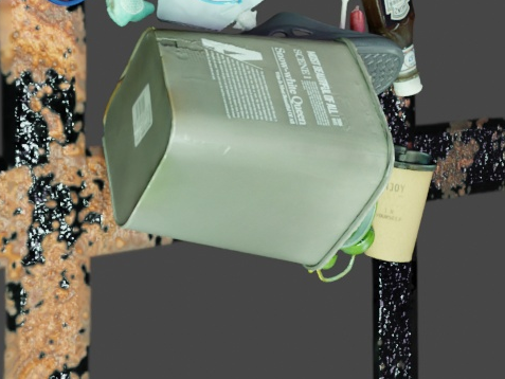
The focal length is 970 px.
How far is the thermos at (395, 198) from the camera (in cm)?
121.6
